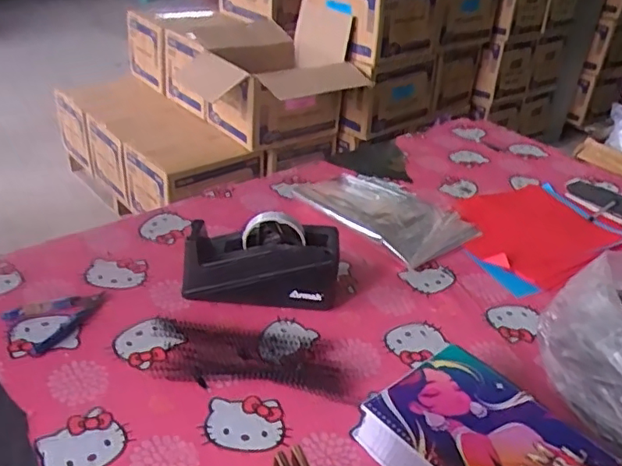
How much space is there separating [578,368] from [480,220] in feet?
1.366

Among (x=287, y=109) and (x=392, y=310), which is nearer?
(x=392, y=310)

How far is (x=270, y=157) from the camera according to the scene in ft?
8.141

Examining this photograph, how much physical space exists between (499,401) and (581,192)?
0.760 m

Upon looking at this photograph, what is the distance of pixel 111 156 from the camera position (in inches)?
101.31

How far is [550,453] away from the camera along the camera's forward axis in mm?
553

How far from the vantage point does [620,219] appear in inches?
43.00

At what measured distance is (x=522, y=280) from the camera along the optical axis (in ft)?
2.950

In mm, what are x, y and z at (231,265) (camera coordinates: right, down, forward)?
(-104, 42, 772)

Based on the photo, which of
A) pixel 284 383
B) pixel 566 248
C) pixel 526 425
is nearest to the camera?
pixel 526 425

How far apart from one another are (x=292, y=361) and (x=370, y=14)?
7.091ft

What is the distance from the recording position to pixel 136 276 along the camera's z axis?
846mm

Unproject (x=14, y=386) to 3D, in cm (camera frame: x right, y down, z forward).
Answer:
(-33.1, 17.1, 65.9)

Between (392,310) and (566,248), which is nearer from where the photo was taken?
(392,310)

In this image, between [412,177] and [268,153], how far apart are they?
1315 millimetres

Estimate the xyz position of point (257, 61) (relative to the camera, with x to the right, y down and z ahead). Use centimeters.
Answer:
(-24.4, -78.7, 271.9)

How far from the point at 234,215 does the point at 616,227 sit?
2.243 ft

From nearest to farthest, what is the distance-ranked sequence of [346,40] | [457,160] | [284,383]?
[284,383]
[457,160]
[346,40]

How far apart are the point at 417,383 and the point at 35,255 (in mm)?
577

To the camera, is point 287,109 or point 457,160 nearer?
point 457,160

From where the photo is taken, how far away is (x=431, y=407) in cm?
59.4

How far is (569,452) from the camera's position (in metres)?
0.554

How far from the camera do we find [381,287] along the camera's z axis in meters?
0.860
